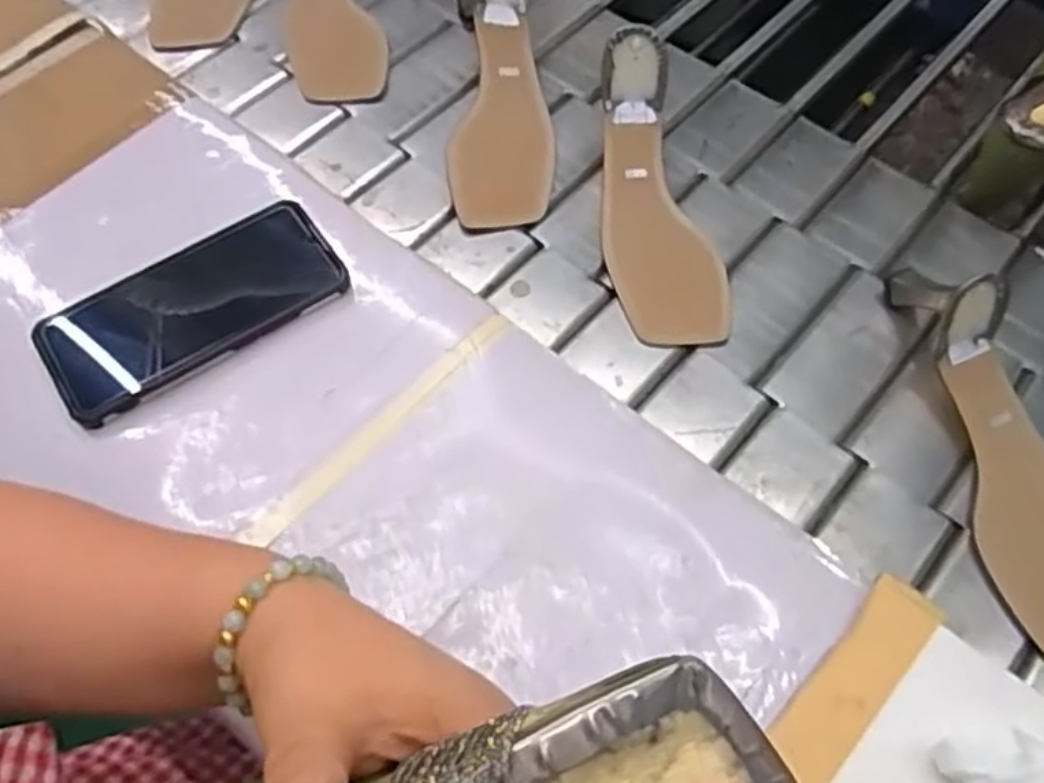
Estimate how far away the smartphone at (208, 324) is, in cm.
48.3
